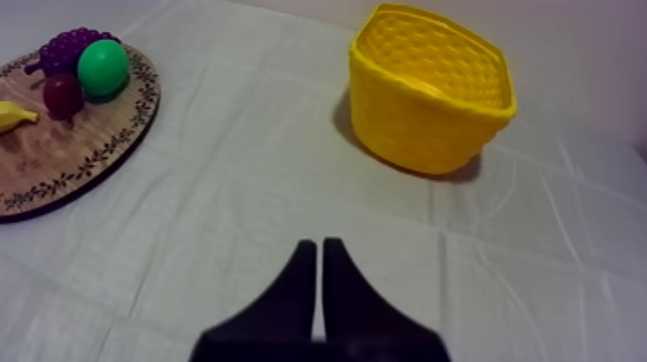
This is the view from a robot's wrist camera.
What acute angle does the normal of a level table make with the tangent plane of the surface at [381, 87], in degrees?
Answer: 10
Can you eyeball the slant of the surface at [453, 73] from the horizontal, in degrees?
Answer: 64
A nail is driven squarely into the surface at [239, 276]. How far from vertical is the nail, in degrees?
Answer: 0
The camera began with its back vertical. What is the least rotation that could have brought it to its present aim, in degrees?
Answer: 47
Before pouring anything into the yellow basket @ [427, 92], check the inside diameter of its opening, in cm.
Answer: 20.5
